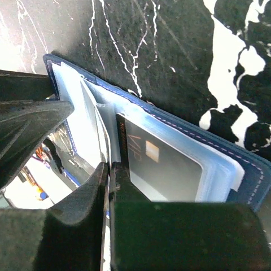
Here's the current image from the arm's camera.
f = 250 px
### Could you tell me how far to the left or right the sleeved credit card at <162, 169> is from the fingers? (Unit: centimeters)
right: 2.8

### Which way is the card holder at <252, 169>, left or right of the gripper jaws?
right

### Give me the depth of the card holder at <252, 169>. (Unit: centimeters)
9.1

